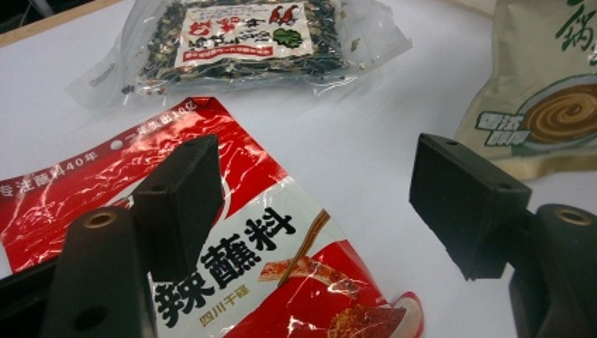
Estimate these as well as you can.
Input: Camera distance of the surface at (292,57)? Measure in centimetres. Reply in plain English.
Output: The distance from the camera to the surface at (292,57) is 25.5 centimetres.
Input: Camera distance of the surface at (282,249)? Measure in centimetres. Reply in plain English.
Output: The distance from the camera to the surface at (282,249) is 16.8 centimetres.
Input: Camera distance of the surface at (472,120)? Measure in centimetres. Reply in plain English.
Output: The distance from the camera to the surface at (472,120) is 18.9 centimetres.
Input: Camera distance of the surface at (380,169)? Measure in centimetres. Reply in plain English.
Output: The distance from the camera to the surface at (380,169) is 21.0 centimetres.
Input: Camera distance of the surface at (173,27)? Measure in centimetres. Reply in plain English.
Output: The distance from the camera to the surface at (173,27) is 29.1 centimetres.
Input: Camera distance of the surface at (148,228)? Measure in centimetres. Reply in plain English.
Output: The distance from the camera to the surface at (148,228) is 7.5 centimetres.
